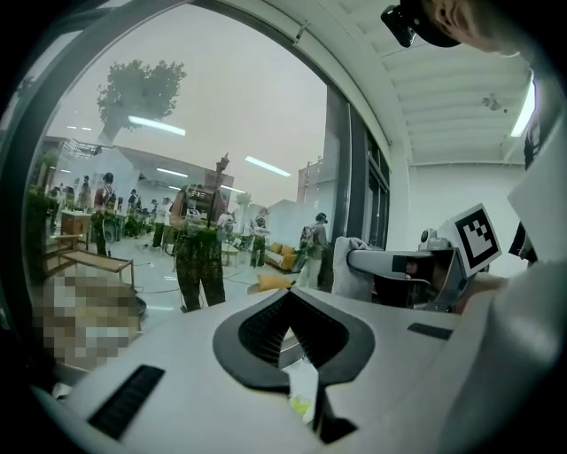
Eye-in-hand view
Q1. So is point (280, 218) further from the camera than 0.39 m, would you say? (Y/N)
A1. Y.

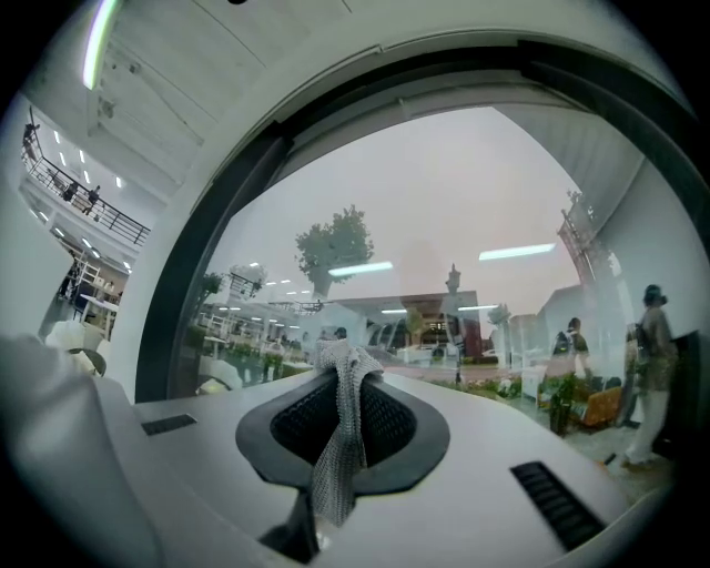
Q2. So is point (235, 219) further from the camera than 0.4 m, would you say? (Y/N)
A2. Y.

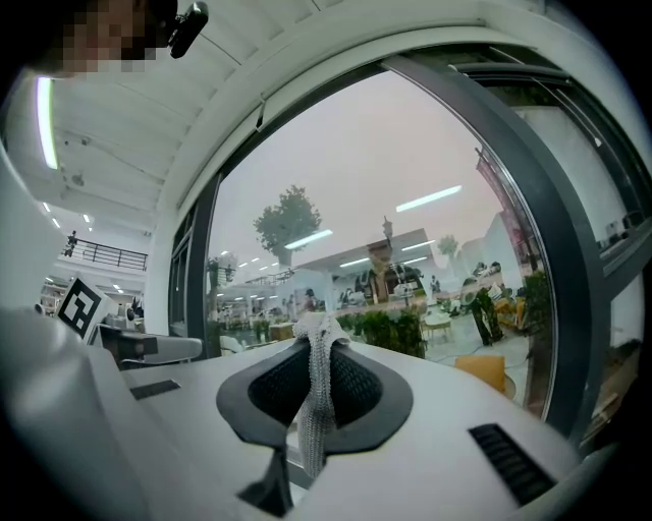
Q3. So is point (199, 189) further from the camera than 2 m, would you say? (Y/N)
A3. N.

